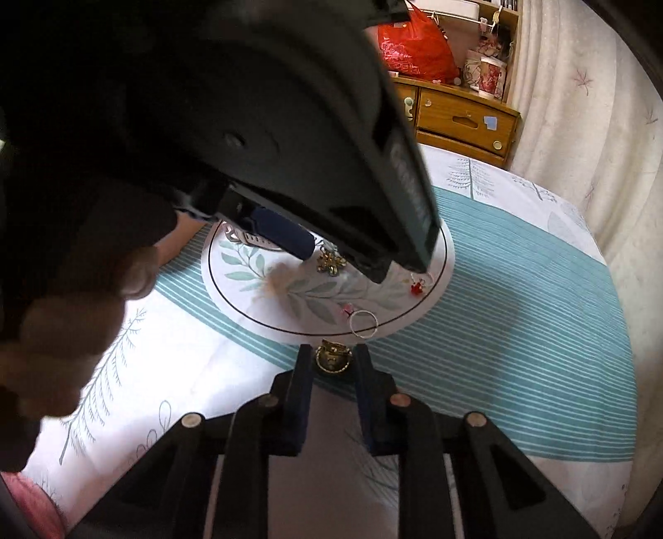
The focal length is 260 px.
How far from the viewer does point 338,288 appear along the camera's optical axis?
16.0 cm

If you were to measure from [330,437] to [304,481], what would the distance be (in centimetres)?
2.6

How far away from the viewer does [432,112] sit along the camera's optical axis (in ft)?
2.15

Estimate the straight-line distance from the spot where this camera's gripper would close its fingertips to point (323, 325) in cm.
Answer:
2.1

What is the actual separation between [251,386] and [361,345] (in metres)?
0.06

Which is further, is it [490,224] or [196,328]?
[490,224]

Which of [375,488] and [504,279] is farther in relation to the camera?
[504,279]

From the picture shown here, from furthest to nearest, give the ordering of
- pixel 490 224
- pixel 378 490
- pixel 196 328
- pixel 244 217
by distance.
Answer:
pixel 490 224 > pixel 196 328 > pixel 244 217 > pixel 378 490

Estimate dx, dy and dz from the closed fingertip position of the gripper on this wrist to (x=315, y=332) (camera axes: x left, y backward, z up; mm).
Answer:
(11, -12, 10)

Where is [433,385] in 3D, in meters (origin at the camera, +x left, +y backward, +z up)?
(-0.053, -0.118, -0.052)

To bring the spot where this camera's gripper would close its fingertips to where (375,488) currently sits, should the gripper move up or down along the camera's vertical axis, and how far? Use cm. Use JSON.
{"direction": "down", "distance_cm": 5.7}

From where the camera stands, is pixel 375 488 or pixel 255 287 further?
pixel 255 287

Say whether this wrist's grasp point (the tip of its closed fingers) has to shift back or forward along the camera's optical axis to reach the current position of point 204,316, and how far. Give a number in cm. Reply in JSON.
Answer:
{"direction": "forward", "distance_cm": 1.9}

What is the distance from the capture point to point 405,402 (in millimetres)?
74

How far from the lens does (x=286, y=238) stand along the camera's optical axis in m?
0.15

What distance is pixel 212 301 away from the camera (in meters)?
0.15

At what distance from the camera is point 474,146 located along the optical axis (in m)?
0.67

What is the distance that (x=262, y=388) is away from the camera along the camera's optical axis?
0.12 meters

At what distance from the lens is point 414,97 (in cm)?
64.2

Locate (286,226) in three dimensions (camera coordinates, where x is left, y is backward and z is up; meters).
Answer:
(0.027, -0.145, 0.035)

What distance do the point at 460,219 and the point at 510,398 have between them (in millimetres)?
161

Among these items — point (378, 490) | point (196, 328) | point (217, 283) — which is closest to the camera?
point (378, 490)

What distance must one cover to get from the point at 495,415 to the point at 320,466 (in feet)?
0.31

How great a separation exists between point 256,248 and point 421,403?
15.7 cm

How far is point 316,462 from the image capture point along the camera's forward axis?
0.317 feet

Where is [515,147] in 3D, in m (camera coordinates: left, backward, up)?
(-0.588, -0.568, 0.444)

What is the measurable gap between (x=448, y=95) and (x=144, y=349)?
3.082 ft
